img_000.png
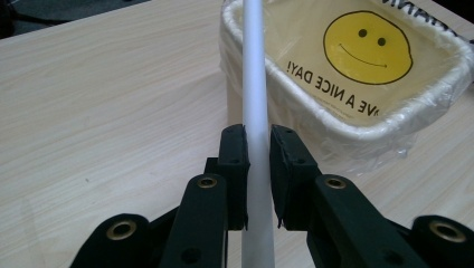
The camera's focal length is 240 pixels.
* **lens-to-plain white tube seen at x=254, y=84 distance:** 131 millimetres
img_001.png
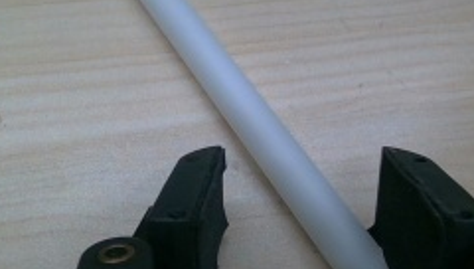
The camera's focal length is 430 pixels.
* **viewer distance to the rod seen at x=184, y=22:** 132 millimetres
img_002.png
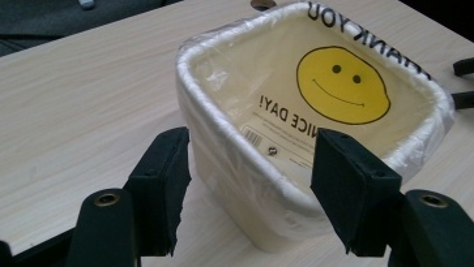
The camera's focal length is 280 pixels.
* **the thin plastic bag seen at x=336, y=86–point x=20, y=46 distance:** 1551 millimetres
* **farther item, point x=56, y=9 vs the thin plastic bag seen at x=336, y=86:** Point x=56, y=9
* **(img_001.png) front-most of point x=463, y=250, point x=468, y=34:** Point x=463, y=250
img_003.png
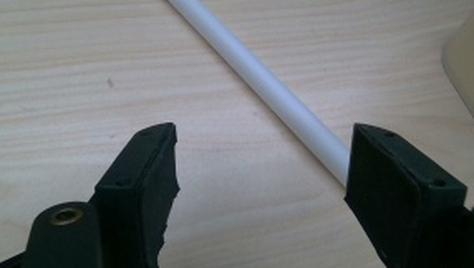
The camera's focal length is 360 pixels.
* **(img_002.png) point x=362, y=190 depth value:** 75 millimetres
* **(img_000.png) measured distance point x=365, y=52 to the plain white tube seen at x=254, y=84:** 184 millimetres
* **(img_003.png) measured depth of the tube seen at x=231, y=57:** 178 millimetres
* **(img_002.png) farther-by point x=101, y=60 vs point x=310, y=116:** 116 millimetres
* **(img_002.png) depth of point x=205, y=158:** 252 millimetres
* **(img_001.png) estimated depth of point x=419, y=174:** 78 millimetres
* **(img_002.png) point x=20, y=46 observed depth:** 1293 millimetres
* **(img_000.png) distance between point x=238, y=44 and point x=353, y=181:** 211 millimetres
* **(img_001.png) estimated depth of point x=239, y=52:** 138 millimetres
